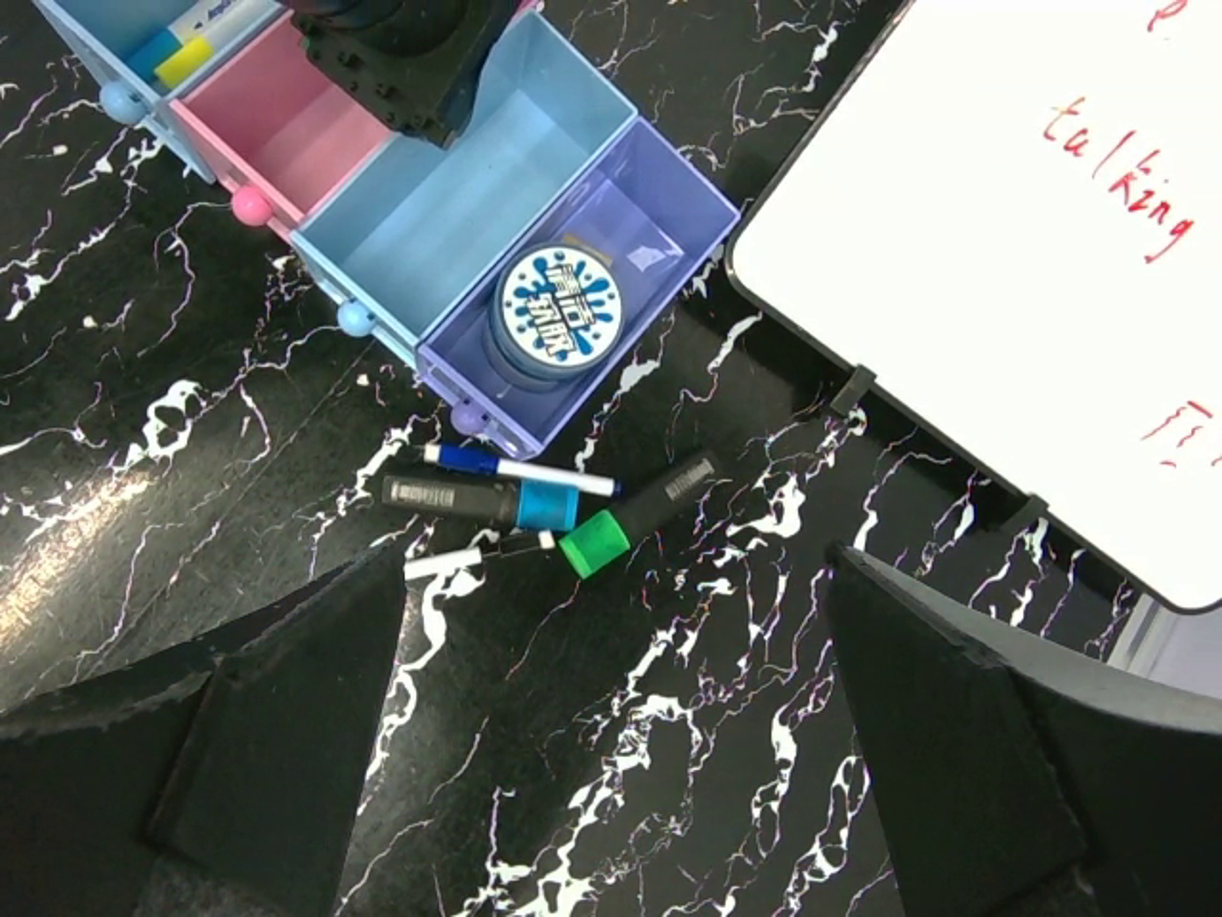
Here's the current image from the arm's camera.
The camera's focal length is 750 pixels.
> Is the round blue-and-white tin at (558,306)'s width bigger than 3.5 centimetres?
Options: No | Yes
Yes
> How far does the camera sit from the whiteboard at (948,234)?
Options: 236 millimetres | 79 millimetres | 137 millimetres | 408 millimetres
408 millimetres
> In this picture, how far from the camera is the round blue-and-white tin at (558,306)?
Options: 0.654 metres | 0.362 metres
0.362 metres
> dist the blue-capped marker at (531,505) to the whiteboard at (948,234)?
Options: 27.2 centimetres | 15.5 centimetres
27.2 centimetres
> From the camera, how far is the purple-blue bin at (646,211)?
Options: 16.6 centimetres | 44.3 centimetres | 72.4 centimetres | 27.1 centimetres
44.3 centimetres
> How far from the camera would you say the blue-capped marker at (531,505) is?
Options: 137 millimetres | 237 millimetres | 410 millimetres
410 millimetres
